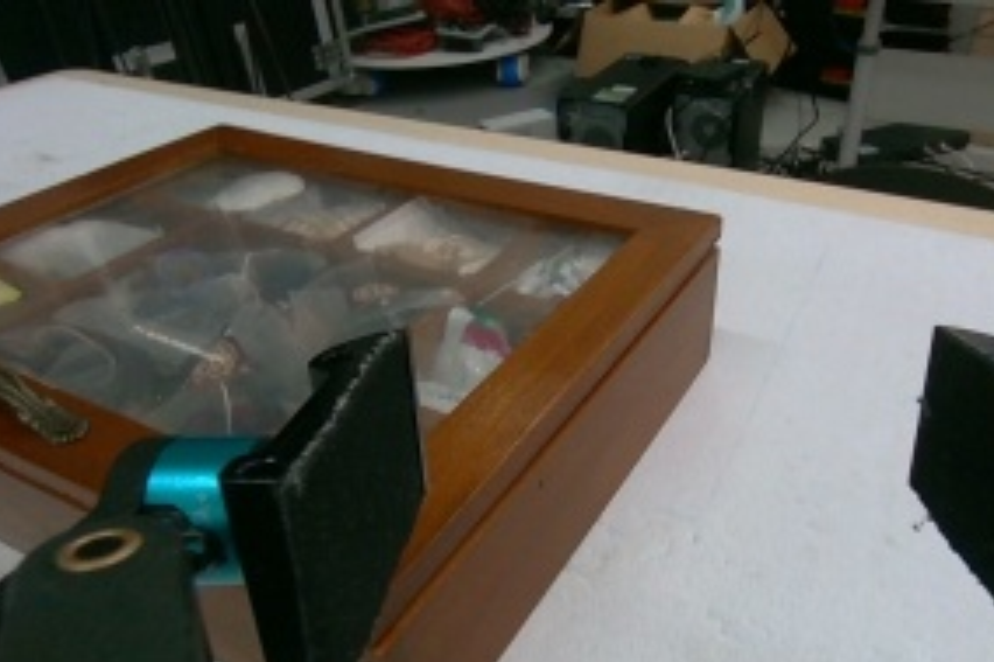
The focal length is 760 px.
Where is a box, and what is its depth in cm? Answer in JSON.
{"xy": [642, 36], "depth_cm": 237.8}
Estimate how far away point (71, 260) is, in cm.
27.7
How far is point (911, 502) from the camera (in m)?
0.252
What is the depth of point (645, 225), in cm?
27.6
